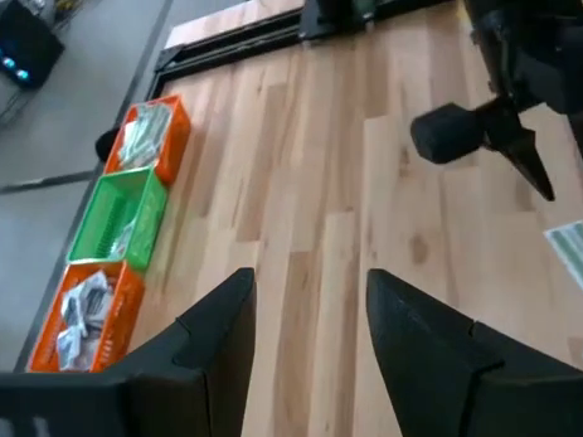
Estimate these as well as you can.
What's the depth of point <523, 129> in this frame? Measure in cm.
30.3
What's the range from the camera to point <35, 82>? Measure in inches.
121.4
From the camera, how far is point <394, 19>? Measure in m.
0.637
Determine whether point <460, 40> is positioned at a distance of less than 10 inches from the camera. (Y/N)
N
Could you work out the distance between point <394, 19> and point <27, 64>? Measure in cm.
332.0
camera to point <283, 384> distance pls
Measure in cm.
42.4
